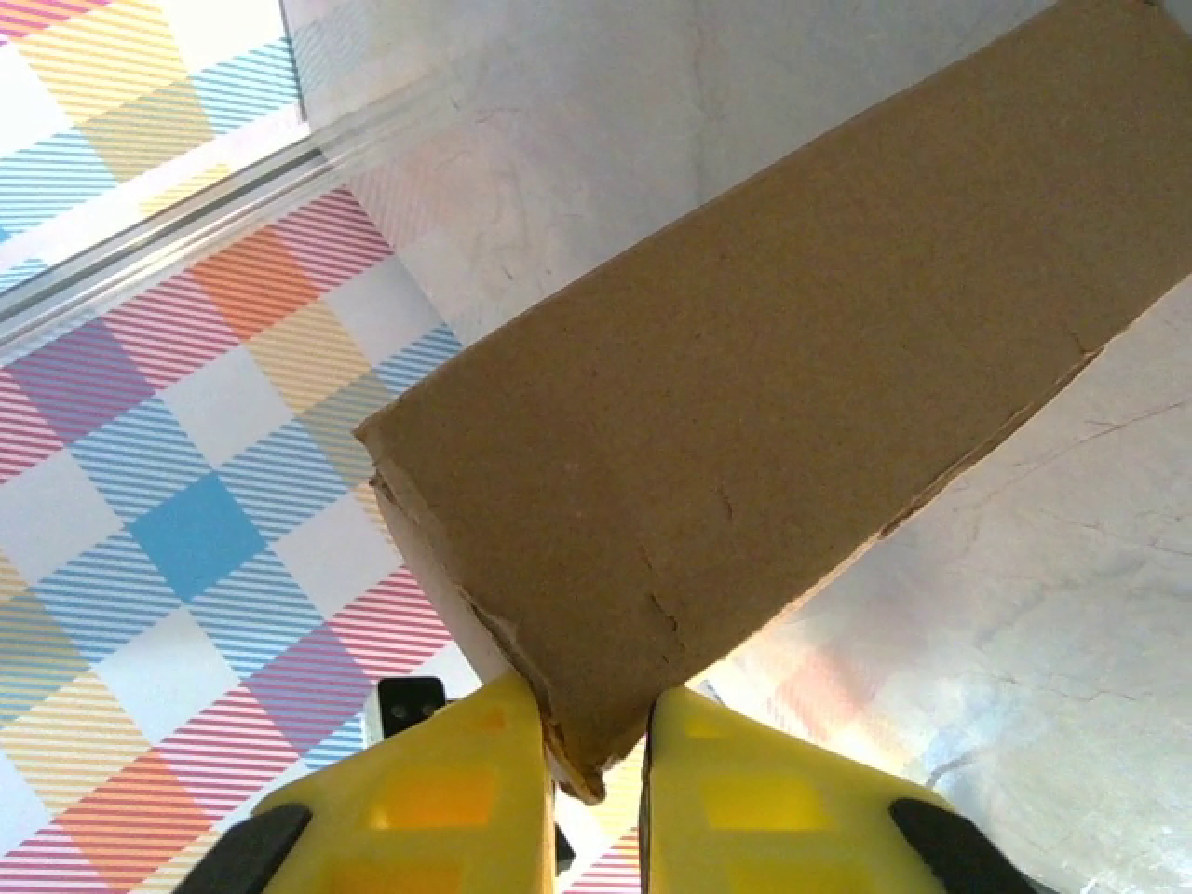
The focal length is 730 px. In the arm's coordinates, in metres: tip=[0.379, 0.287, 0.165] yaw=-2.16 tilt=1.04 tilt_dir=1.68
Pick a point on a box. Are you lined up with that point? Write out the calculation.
Box: at (803, 371)
Where the gripper would land, going straight down: (599, 725)
Offset right in the picture ≈ -0.018 m (measured in the arm's xy plane; from this camera angle, the point appears right of the landing spot)
Offset up in the picture ≈ 0.013 m
Picture right, in the arm's axes = (cos(yaw), sin(yaw)) = (cos(-2.16), sin(-2.16)) = (-0.556, -0.831)
Picture up, in the arm's axes = (-sin(yaw), cos(yaw)) = (0.831, -0.556)
Move = offset right · picture right + offset up · picture up = -0.018 · (-0.556, -0.831) + 0.013 · (0.831, -0.556) = (0.021, 0.008) m
New position = tip + move = (0.379, 0.287) + (0.021, 0.008) = (0.400, 0.295) m
Length of the move = √(0.021² + 0.008²) = 0.022 m
Lined up (within 0.02 m)? 0.022 ≥ 0.02, so no
